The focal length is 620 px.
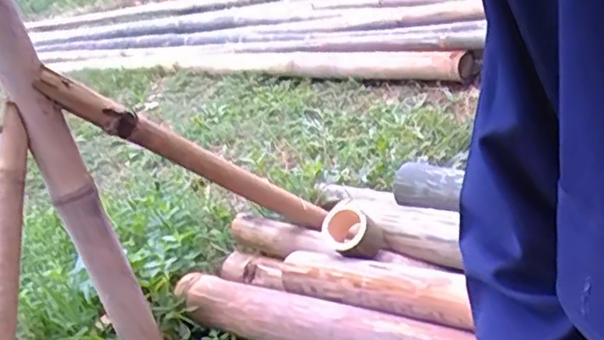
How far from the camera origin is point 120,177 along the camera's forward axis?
5.223 ft

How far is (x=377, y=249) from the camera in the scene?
92.0cm

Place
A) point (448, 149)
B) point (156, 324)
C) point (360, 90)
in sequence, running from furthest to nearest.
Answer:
point (360, 90) > point (448, 149) > point (156, 324)

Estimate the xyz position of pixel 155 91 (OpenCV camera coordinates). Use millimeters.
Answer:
(-457, -246, 1990)

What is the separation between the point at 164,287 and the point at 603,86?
0.84 meters

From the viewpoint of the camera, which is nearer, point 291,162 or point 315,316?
point 315,316

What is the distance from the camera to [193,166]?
889 mm

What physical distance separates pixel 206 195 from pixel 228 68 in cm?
72.4

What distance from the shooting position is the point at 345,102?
1669 mm

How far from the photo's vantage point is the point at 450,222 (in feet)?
2.89

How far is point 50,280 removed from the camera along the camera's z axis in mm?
985

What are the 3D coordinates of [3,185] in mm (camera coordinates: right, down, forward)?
(-359, 19, 771)

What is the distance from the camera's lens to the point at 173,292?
97.9 cm

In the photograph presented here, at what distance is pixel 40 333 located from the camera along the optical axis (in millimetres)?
955

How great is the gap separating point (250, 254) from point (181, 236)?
12.4cm

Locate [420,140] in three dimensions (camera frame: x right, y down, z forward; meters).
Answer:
(0.262, -0.066, 1.373)

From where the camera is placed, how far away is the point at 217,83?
1.94 m

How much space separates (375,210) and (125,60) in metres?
1.60

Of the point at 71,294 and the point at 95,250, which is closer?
the point at 95,250

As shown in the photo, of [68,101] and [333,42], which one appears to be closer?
[68,101]

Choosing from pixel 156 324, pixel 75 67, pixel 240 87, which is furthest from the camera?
pixel 75 67

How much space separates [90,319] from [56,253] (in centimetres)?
30.6

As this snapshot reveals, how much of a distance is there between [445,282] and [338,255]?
18.9cm
